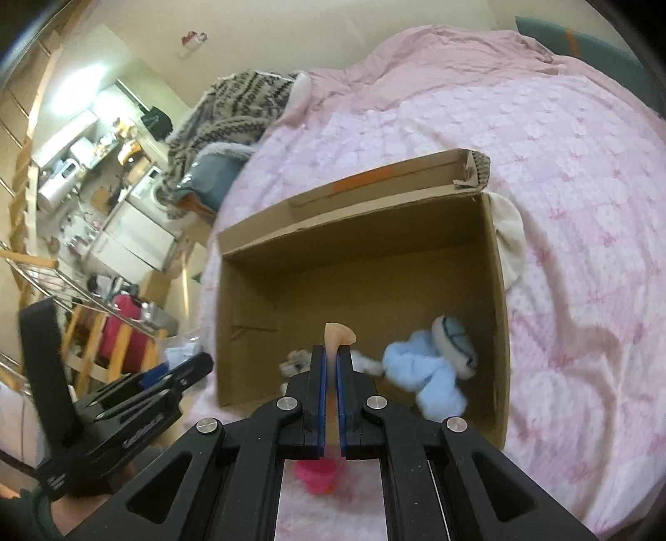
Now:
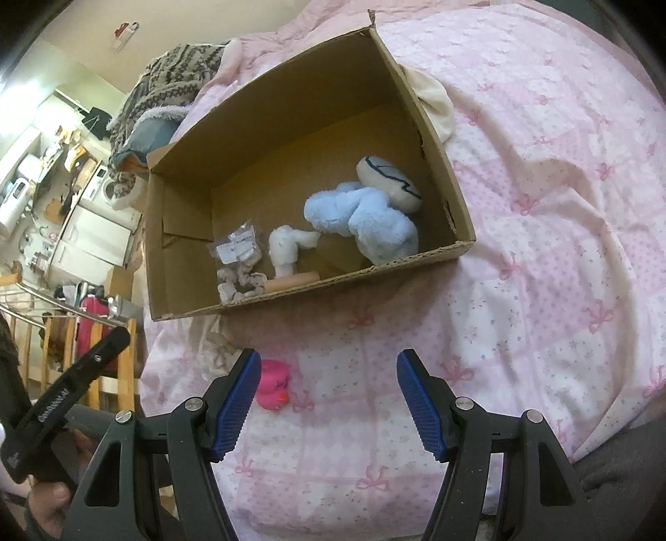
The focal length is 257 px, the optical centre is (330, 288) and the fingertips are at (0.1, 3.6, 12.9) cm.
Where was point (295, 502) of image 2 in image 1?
out of view
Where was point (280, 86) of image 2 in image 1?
[378, 221]
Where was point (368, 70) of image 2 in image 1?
[465, 222]
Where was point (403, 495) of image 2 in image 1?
out of view
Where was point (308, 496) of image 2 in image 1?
out of view
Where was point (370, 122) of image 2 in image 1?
[450, 263]
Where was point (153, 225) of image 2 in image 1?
[223, 314]
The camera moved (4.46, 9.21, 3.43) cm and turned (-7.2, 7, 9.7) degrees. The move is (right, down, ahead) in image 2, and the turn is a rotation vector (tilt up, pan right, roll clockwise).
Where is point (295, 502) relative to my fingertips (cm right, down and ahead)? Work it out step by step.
Match in image 1: out of view, so can't triangulate
Depth ≈ 15.0 cm
Right of the camera ≈ -2.8 cm
Down from the camera ≈ 17.1 cm
Offset = (right, down, depth) - fingertips = (-2.8, 17.1, 15.0) - (0.1, 3.6, 12.9) = (-2.9, 13.5, 2.1) cm
Between the fingers? no
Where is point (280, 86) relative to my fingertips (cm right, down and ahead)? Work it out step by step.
Match in image 1: (378, 221)
Lens distortion: too large to triangulate
Depth ≈ 16.8 cm
Right of the camera ≈ -4.4 cm
Down from the camera ≈ -17.6 cm
Offset = (right, down, depth) - fingertips = (-4.4, -17.6, 16.8) - (0.1, 3.6, 12.9) = (-4.5, -21.2, 3.9) cm
Between the fingers? no
